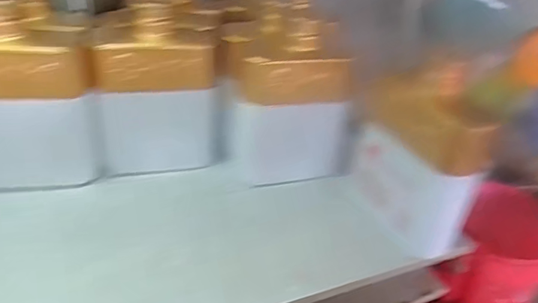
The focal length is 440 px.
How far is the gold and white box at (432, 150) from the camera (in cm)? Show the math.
Edges: (425, 67), (425, 259)
True size ≈ 16.6 cm
Apparent size = 259 − 67 = 192 px
Distance from the camera = focal length × true size ÷ apparent size = 440 × 16.6 ÷ 192 = 38.0 cm
